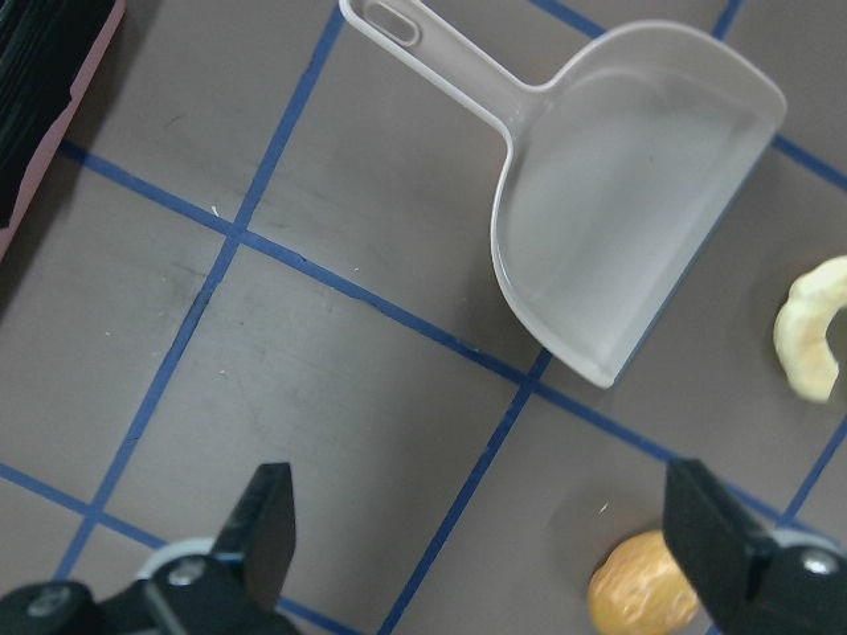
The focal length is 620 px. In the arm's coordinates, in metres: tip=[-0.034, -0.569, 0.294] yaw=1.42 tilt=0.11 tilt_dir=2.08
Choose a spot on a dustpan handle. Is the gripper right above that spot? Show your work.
Dustpan handle: at (404, 27)
Spot straight below the gripper: (424, 313)
Gap right in the image ~ -0.011 m
Gap up in the image ~ 0.198 m
Image right, in the arm's axes = (cos(yaw), sin(yaw)) = (cos(1.42), sin(1.42)) = (0.150, 0.989)
Image up, in the arm's axes = (-sin(yaw), cos(yaw)) = (-0.989, 0.150)
Move = gap right * image right + gap up * image up = -0.011 * (0.150, 0.989) + 0.198 * (-0.989, 0.150) = (-0.197, 0.019) m
New position = tip + move = (-0.034, -0.569) + (-0.197, 0.019) = (-0.231, -0.550) m
Distance to move = sqrt((-0.197)**2 + 0.019**2) = 0.198 m
Lined up (within 0.02 m)? 0.198 >= 0.02, so no
